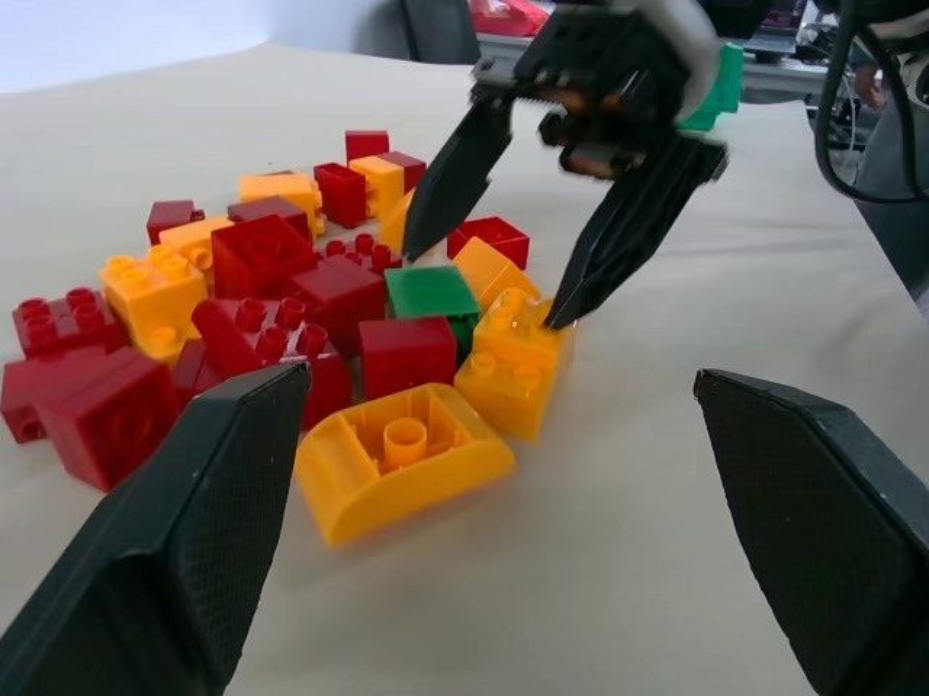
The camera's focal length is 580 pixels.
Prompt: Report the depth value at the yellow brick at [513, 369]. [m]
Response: 0.192 metres

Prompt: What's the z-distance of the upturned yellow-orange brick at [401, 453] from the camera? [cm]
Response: 15.7 centimetres

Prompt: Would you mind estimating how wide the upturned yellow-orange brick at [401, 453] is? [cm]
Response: 3.4 centimetres

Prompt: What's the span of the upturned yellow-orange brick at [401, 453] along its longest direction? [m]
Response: 0.055 metres

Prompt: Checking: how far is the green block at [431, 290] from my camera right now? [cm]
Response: 21.2 centimetres

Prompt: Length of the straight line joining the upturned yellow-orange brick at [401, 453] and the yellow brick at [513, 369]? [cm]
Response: 5.3 centimetres

